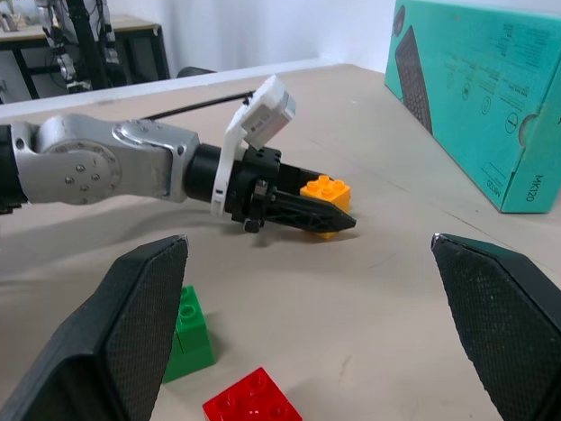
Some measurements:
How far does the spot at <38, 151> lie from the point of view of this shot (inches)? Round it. Close to 9 inches.
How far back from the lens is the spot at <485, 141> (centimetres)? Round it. It's about 34 centimetres away.
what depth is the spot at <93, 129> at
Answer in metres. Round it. It's 0.24 metres away.
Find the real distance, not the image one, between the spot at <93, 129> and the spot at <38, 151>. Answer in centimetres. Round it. Looks like 4 centimetres.
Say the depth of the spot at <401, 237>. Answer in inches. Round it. 11 inches or so.
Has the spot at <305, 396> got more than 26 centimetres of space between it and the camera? No
